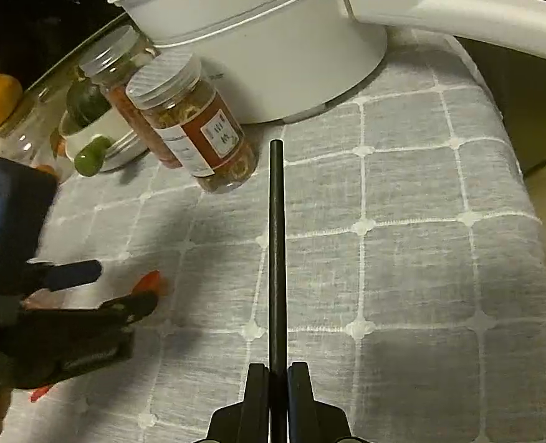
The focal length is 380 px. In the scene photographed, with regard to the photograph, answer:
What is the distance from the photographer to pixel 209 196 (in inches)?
13.03

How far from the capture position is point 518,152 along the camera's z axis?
0.508m

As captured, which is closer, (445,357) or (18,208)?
(18,208)

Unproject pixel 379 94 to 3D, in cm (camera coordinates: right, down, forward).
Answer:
(9.3, -11.5, 31.9)

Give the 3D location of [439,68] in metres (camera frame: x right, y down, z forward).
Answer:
(0.150, -0.145, 0.311)

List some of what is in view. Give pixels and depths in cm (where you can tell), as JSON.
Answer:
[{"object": "white pot", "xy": [259, 27], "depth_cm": 25.8}, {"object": "long handle", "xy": [496, 20], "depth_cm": 18.5}, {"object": "black chopstick", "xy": [276, 244]}]

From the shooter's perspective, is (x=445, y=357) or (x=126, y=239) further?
(x=126, y=239)

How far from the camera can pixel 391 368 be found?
7.47 inches

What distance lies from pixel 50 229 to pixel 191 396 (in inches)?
12.46

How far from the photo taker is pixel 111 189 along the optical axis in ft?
1.339

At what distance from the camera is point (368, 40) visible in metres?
0.301

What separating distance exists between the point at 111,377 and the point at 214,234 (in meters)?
0.140

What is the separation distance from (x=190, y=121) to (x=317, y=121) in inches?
4.59

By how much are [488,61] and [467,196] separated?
275 mm

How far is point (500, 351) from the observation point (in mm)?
168

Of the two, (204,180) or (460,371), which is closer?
(460,371)

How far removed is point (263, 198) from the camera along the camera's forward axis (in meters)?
0.303

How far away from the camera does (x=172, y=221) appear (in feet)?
1.088
